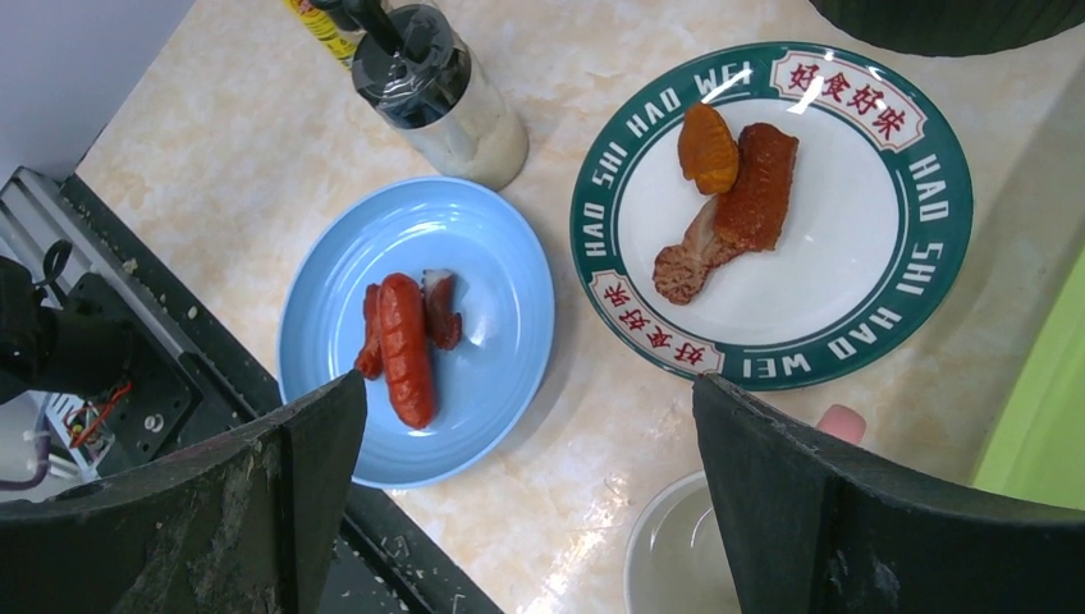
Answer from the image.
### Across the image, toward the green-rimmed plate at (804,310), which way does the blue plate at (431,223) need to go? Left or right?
Right.

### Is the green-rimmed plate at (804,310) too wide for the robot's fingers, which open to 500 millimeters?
No.

